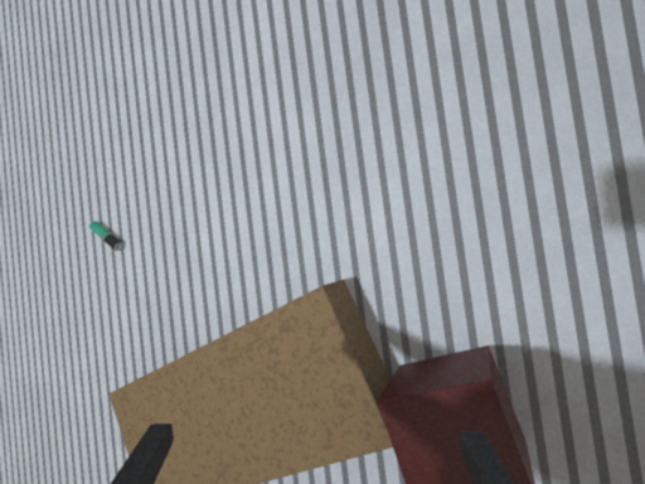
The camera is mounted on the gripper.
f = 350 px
what depth is the cube at (447, 409) at
Close to 175 millimetres.
Please compare the box at (266, 396) and the battery at (106, 236) and say which is nearer to the camera.
The box.
Which of the two, the surface at (242, 304) or the surface at (630, 281), is further from the camera?
I think the surface at (242, 304).
From this vantage point, how far off is the surface at (328, 173)?
Maybe 264 millimetres.
